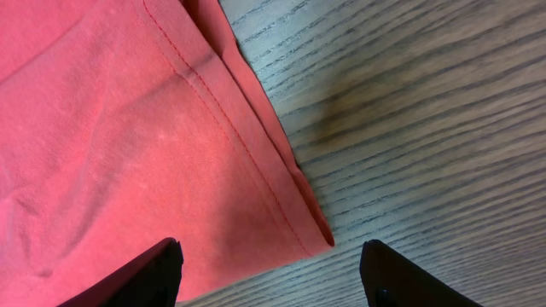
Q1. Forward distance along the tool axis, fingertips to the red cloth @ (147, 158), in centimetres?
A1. Roughly 6.3 centimetres

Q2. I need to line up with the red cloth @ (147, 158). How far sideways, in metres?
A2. Left 0.068 metres

